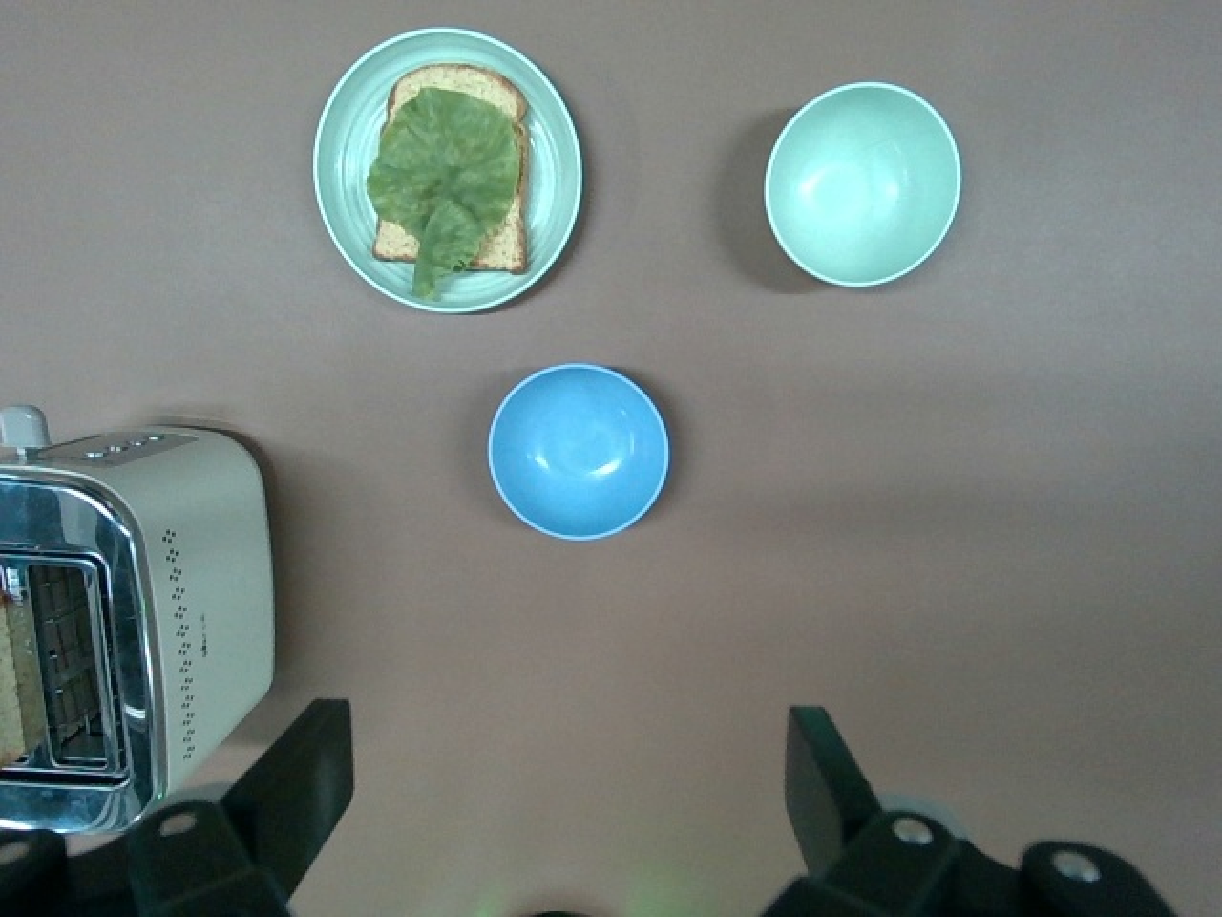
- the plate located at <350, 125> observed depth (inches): 21.6
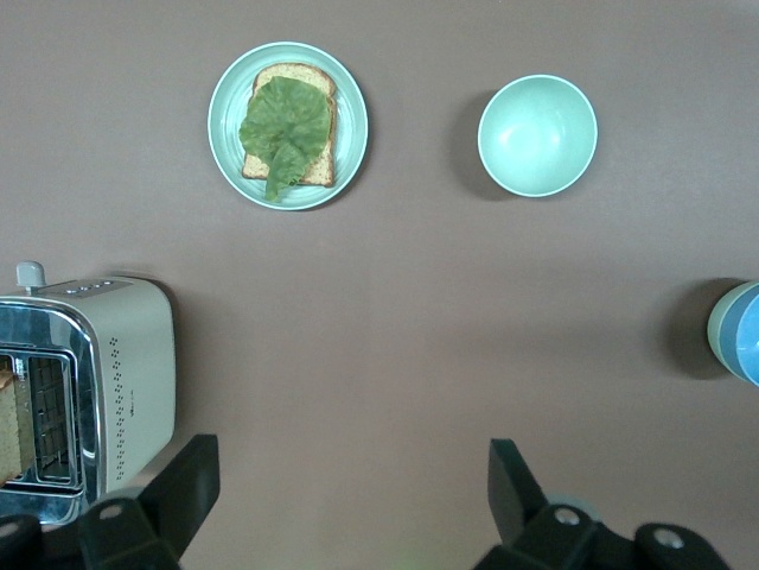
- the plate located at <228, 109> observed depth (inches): 22.7
